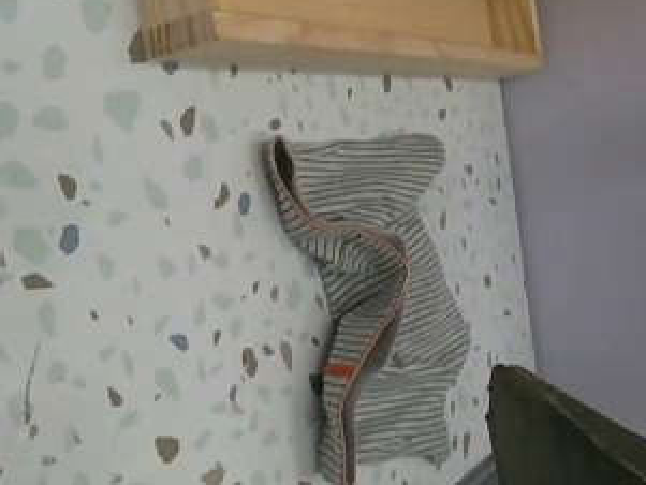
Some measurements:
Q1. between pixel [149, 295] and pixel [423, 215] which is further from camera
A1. Pixel [423, 215].

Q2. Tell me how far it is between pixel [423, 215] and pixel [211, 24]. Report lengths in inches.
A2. 14.2 inches.

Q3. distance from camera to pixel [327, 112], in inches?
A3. 24.8 inches.

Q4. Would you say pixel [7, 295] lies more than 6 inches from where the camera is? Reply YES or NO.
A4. YES.

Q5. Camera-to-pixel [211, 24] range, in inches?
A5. 17.3 inches.

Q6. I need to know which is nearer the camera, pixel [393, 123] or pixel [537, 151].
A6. Pixel [393, 123].

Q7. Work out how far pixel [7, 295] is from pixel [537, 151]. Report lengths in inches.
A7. 27.5 inches.

